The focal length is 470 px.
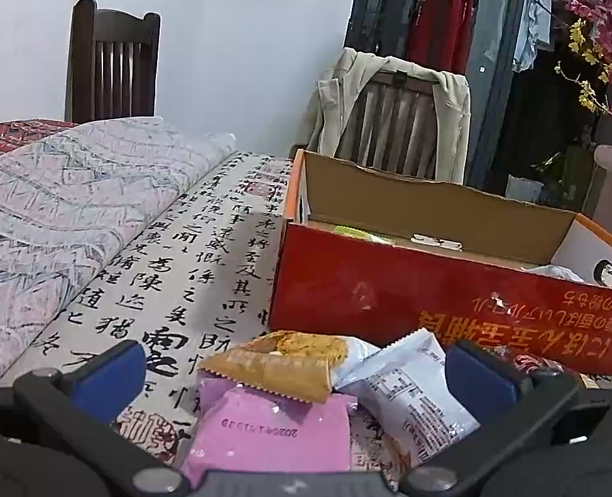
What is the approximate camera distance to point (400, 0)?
6.175ft

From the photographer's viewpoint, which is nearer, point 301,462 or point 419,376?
point 301,462

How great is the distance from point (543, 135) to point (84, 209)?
11.959ft

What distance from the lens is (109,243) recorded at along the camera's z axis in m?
0.31

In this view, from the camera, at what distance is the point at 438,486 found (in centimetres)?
6.0

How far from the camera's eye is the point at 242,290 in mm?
324

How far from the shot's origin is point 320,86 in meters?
1.41

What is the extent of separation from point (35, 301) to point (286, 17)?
1860 mm

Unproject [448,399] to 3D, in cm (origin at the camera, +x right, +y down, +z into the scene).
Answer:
(6.5, 7.0, 20.1)

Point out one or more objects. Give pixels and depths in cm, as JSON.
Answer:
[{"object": "pink packet", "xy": [267, 433], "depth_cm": 17.7}, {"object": "orange-brown packet", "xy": [279, 364], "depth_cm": 20.0}, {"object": "red cardboard box", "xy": [430, 308], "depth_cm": 26.9}, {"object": "white packet", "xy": [411, 390], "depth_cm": 20.8}]

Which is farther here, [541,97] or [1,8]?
[541,97]

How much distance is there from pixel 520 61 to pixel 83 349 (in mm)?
2764

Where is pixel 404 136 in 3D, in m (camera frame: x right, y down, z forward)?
(0.317, -0.356, 1.451)

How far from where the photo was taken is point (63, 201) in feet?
1.23

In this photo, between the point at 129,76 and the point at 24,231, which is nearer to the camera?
the point at 24,231

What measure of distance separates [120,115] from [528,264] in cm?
96.4

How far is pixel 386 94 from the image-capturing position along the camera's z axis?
4.699 ft

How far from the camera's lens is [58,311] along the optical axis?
0.789 feet
